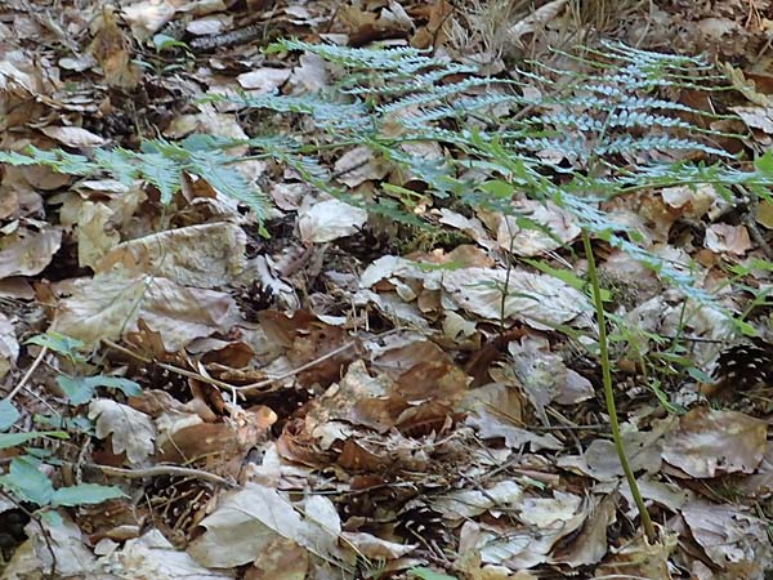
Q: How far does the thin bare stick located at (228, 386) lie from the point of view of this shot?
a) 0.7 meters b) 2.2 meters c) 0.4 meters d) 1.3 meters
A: d
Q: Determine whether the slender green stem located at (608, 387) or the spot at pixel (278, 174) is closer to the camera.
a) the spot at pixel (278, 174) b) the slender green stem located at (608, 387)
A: b
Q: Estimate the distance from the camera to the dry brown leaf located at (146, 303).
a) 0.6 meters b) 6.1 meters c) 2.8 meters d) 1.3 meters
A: d
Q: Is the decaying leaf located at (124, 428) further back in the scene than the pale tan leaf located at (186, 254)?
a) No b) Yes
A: a
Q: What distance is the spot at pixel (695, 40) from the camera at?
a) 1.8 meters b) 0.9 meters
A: a
